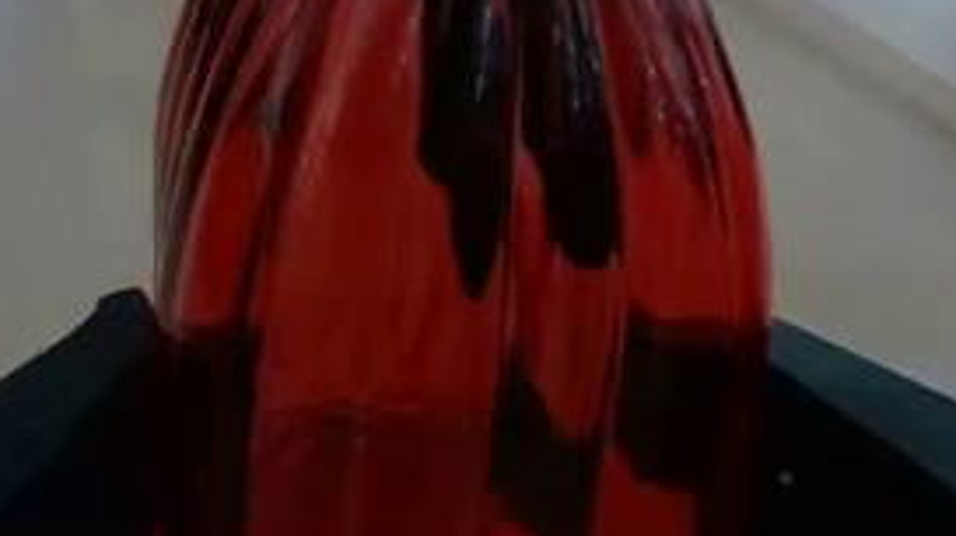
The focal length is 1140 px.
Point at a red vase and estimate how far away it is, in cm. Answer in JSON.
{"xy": [467, 215], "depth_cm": 8.0}
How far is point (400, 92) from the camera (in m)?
0.08
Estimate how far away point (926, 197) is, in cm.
20.1
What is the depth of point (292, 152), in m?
0.08
